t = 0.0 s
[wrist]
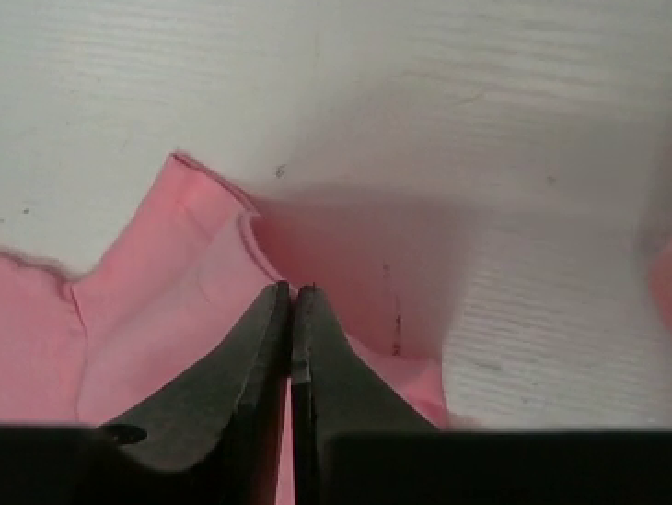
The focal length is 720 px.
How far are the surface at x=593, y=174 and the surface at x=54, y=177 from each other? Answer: ~20.8 centimetres
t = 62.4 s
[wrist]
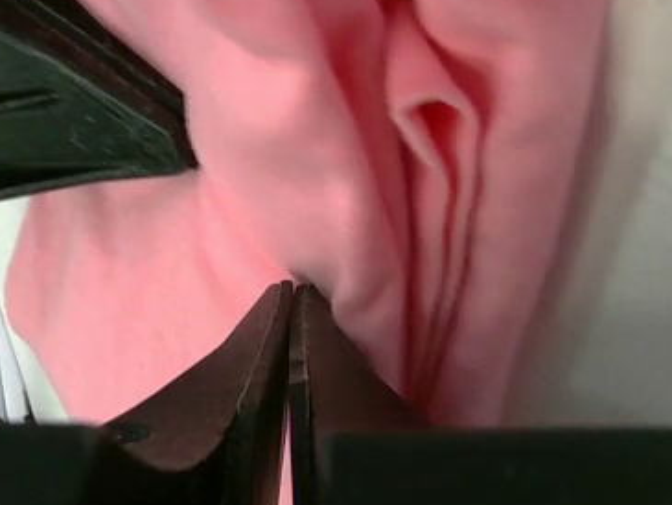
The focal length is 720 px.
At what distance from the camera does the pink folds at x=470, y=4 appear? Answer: ~8.4 centimetres
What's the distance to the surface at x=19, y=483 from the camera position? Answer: ~3.3 centimetres
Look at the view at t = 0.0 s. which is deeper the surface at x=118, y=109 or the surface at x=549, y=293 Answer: the surface at x=118, y=109
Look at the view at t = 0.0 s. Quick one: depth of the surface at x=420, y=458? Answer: ~3.5 centimetres
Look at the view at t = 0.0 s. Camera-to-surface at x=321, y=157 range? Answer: ~24.6 centimetres
